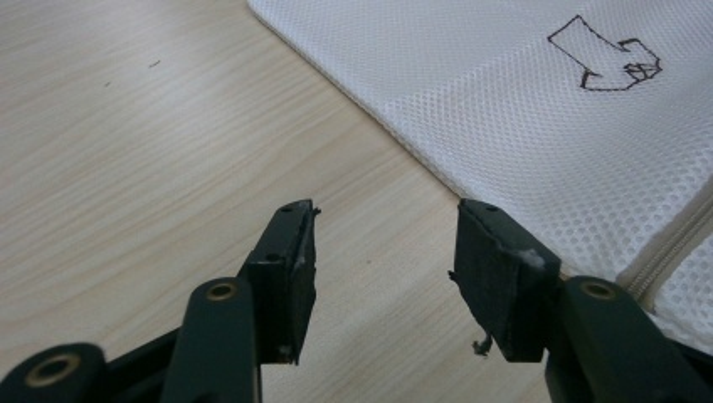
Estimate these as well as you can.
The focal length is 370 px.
Depth of the point at (414, 185) from the viewer?
[A] 10.9 in
[B] 7.2 in
Answer:
[B] 7.2 in
depth of the point at (480, 170)
[A] 3.3 in
[B] 7.1 in
Answer:
[B] 7.1 in
Tell me how far into the scene the point at (367, 271) sits, measured from the camera.
[A] 6.4 in
[B] 4.0 in
[C] 2.5 in
Answer:
[A] 6.4 in
From the viewpoint of this shot, is the point at (483, 182) under 5 in away?
[A] Yes
[B] No
Answer:
[B] No
